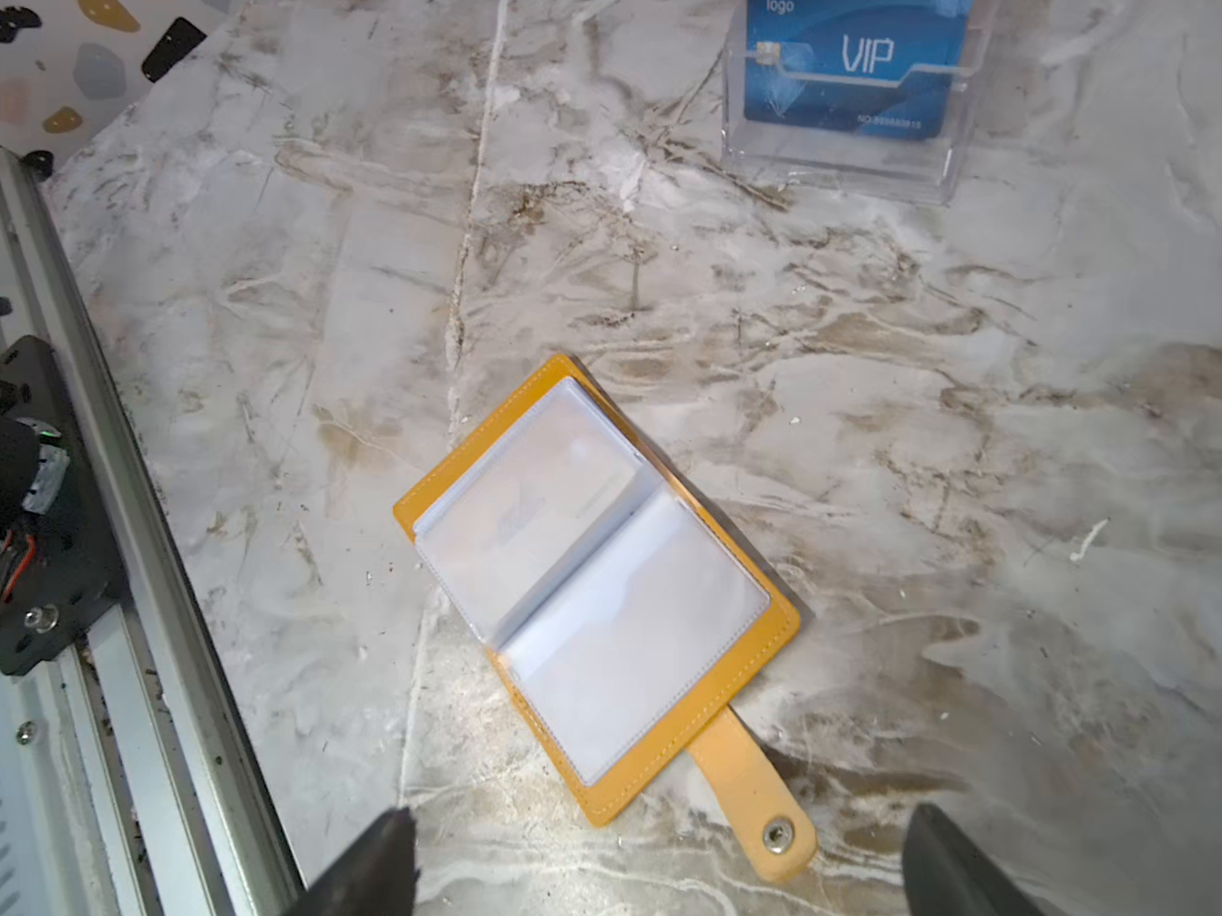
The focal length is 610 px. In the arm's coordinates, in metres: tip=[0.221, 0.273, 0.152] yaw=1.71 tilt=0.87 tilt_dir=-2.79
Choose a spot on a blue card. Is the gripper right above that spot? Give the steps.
Blue card: pixel (848, 53)
Spot straight below the gripper: (745, 790)
Error right in the picture: about 0.063 m
Error up in the picture: about 0.266 m
Picture right, in the arm's axes = (cos(yaw), sin(yaw)) = (cos(1.71), sin(1.71)) = (-0.139, 0.990)
Picture up, in the arm's axes = (-sin(yaw), cos(yaw)) = (-0.990, -0.139)
Move = error right * picture right + error up * picture up = 0.063 * (-0.139, 0.990) + 0.266 * (-0.990, -0.139) = (-0.272, 0.025) m
Goal = tip + move = (0.221, 0.273) + (-0.272, 0.025) = (-0.051, 0.298) m
Length of the move = sqrt((-0.272)^2 + 0.025^2) = 0.273 m
Lined up (within 0.02 m)? 0.273 >= 0.02, so no
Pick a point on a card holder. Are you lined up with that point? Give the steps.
Card holder: pixel (598, 593)
Spot straight below the gripper: (745, 790)
Error right in the picture: about -0.054 m
Error up in the picture: about 0.065 m
Picture right, in the arm's axes = (cos(yaw), sin(yaw)) = (cos(1.71), sin(1.71)) = (-0.139, 0.990)
Picture up, in the arm's axes = (-sin(yaw), cos(yaw)) = (-0.990, -0.139)
Move = error right * picture right + error up * picture up = -0.054 * (-0.139, 0.990) + 0.065 * (-0.990, -0.139) = (-0.057, -0.062) m
Goal = tip + move = (0.221, 0.273) + (-0.057, -0.062) = (0.164, 0.211) m
Length of the move = sqrt((-0.057)^2 + (-0.062)^2) = 0.084 m
Lined up (within 0.02 m)? 0.084 >= 0.02, so no
